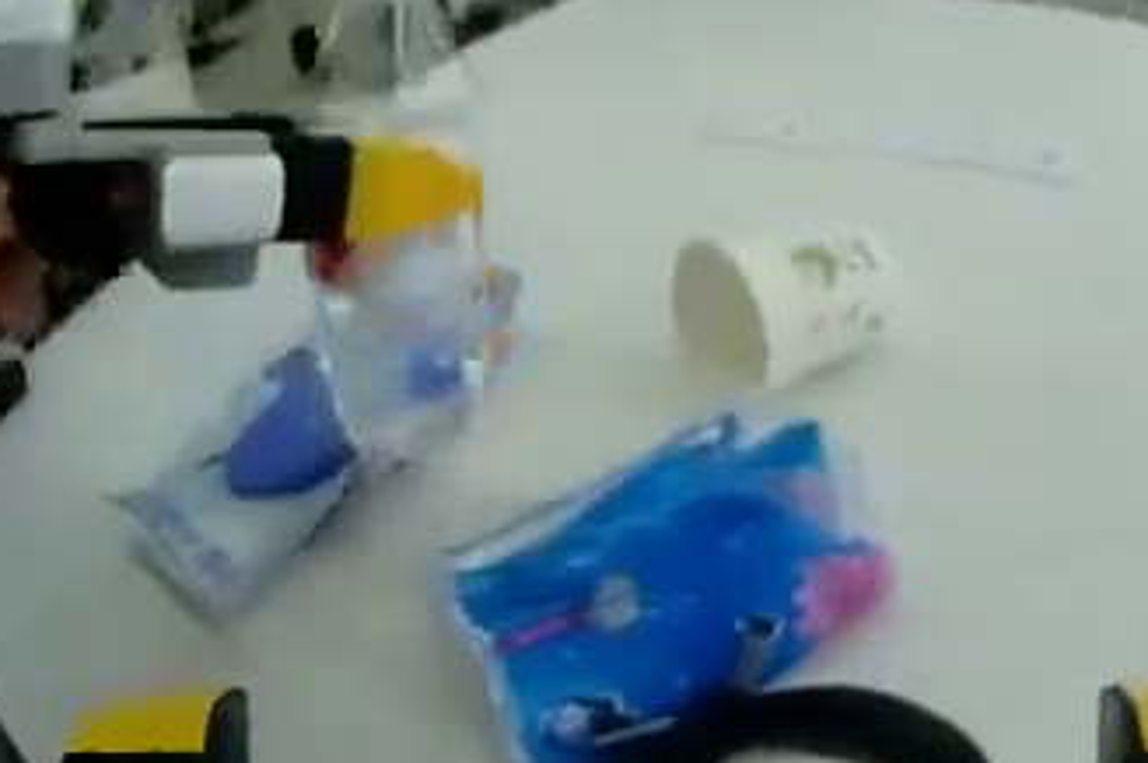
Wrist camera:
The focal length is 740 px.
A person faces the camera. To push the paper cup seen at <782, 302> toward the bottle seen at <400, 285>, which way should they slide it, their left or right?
right
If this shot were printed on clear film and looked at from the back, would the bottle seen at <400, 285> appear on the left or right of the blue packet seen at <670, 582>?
right
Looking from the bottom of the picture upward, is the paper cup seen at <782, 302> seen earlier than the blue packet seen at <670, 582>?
no
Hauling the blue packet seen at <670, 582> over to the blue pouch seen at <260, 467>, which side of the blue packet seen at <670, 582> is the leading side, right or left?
left
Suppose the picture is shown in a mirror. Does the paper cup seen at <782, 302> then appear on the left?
yes
